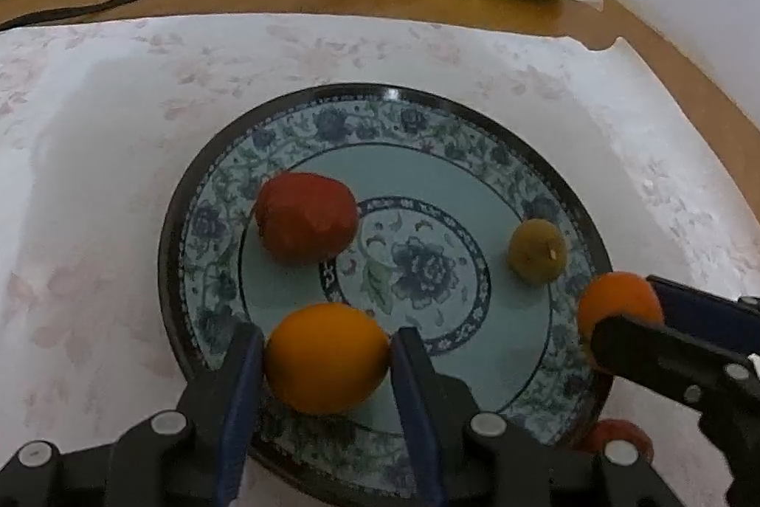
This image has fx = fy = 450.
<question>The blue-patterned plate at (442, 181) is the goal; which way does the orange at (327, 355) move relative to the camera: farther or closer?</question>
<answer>farther</answer>
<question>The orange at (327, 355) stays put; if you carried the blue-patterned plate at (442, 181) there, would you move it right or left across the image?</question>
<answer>left</answer>
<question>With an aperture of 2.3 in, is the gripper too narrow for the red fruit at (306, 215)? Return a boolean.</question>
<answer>false</answer>
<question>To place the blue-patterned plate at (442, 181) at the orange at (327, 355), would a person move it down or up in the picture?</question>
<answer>down</answer>
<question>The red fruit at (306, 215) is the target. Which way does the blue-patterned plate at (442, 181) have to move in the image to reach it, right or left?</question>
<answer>left</answer>
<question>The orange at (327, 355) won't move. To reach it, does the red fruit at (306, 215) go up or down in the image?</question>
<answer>down</answer>
